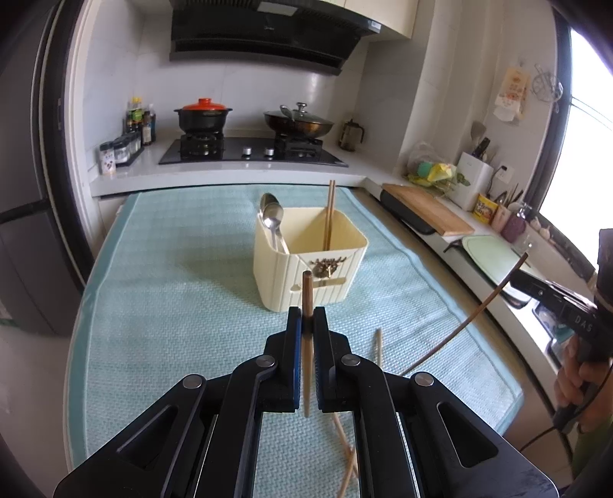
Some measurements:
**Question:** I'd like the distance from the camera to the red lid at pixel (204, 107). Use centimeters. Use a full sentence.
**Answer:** Along the camera's viewing axis, the red lid at pixel (204, 107) is 74.3 centimeters out.

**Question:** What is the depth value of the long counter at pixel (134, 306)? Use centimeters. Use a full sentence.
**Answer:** The long counter at pixel (134, 306) lies at roughly 32.4 centimeters from the camera.

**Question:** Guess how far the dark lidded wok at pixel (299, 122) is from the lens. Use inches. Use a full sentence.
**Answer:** Along the camera's viewing axis, the dark lidded wok at pixel (299, 122) is 33.5 inches out.

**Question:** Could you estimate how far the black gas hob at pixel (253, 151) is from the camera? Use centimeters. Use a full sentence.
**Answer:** The distance from the camera to the black gas hob at pixel (253, 151) is 90.3 centimeters.

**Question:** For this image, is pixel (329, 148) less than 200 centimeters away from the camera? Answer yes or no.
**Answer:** yes

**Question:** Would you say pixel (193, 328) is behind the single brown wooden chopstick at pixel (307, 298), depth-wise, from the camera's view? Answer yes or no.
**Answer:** yes

